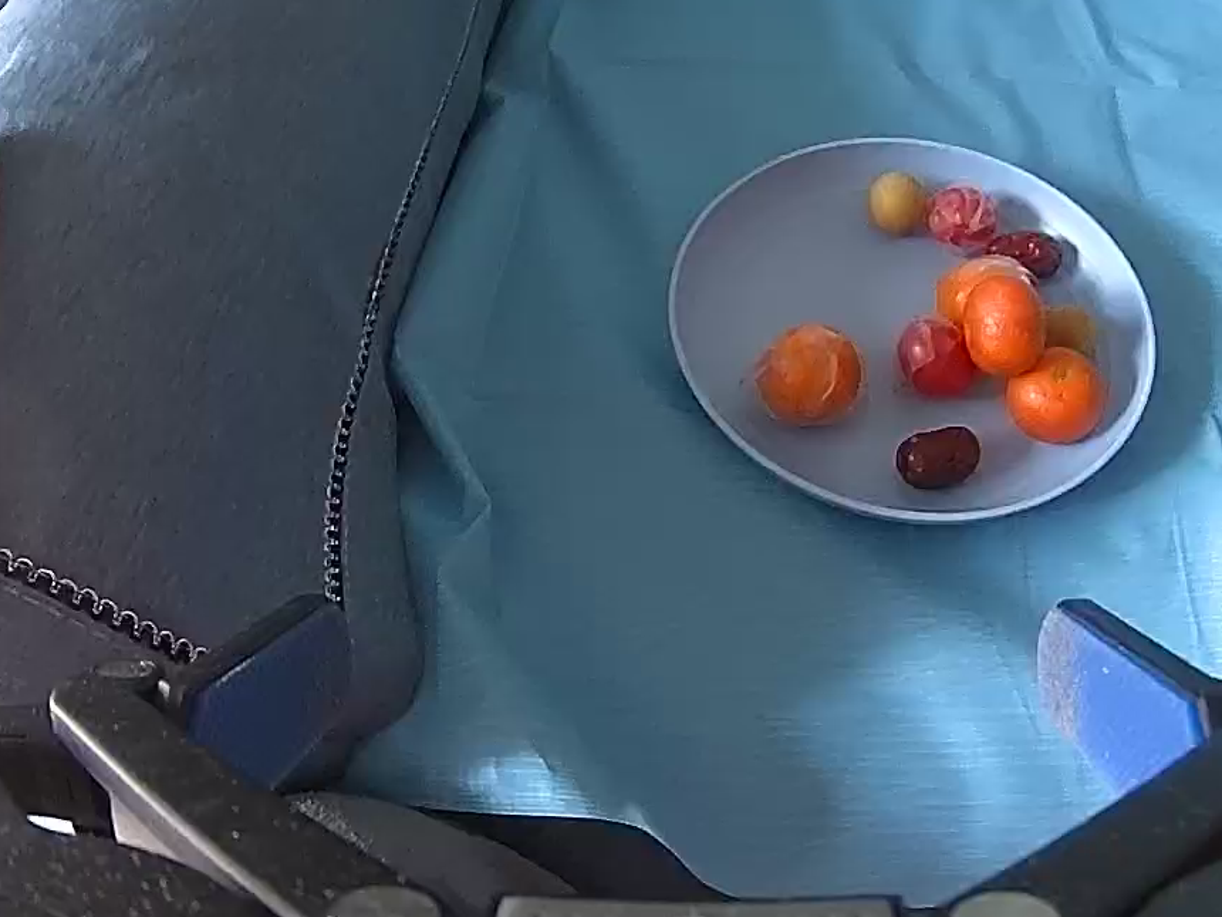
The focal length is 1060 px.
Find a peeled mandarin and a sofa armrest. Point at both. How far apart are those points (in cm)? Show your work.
Peeled mandarin: pixel (810, 371), depth ≈ 39.3 cm
Sofa armrest: pixel (218, 199), depth ≈ 32.1 cm
Offset across the image ≈ 20.8 cm
Depth offset = 39.3 − 32.1 = 7.2 cm
Total distance = √(offset across the image² + depth offset²) = √(20.8² + 7.2²) = 22.0 cm
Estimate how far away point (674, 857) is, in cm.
29.6
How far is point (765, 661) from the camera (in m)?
0.353
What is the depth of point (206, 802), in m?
0.072
